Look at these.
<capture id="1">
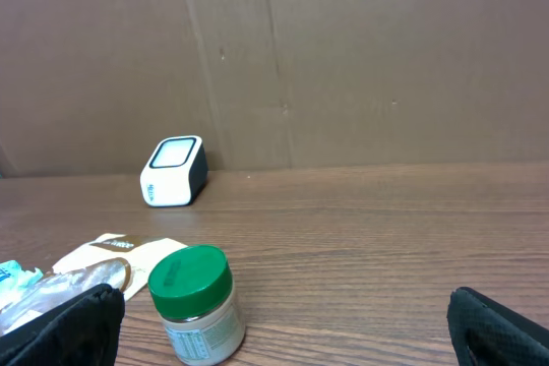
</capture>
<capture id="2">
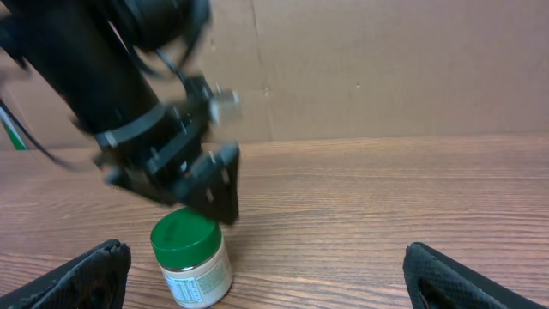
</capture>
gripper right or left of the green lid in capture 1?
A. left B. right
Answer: B
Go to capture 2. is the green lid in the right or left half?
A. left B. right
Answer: A
